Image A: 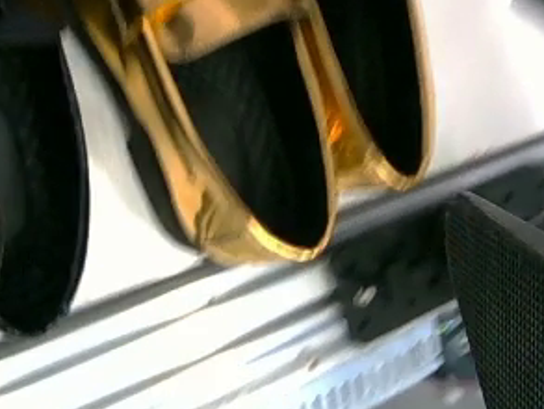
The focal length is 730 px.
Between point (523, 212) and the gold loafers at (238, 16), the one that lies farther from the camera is point (523, 212).
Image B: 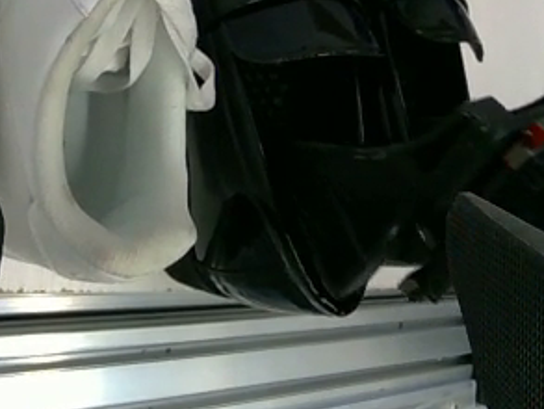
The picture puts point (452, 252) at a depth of 0.152 m.
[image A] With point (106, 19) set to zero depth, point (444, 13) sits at 0.153 m.
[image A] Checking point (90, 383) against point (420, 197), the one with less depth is point (90, 383).
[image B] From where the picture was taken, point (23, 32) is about 0.235 m away.
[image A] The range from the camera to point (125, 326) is 0.405 m.
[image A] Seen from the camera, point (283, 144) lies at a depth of 0.353 m.
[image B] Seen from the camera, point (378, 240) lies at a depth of 0.292 m.
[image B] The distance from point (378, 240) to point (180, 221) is 0.080 m.
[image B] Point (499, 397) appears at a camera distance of 0.129 m.
